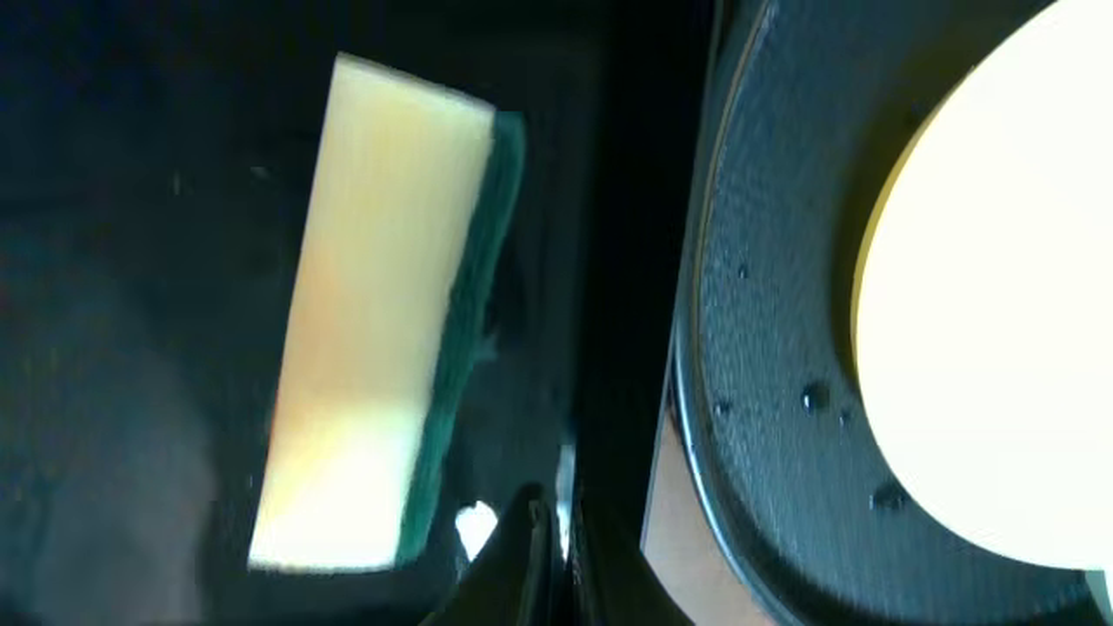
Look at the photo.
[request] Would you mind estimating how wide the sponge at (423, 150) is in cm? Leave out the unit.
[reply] 5.0
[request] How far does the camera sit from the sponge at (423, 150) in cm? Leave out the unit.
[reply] 14.3
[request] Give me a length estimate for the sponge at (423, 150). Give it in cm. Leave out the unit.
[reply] 14.1
